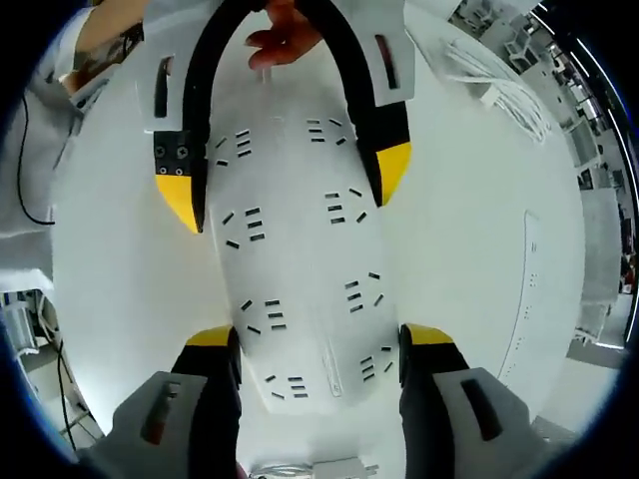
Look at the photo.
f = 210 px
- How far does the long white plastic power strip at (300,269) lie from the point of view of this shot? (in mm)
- Roughly 98 mm.
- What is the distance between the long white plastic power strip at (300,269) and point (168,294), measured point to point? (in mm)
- Roughly 100 mm.
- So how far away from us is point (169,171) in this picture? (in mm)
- Roughly 78 mm.
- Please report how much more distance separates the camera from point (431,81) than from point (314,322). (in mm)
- Roughly 55 mm.
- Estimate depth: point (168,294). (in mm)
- Roughly 115 mm.
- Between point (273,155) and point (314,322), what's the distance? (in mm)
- Roughly 87 mm.
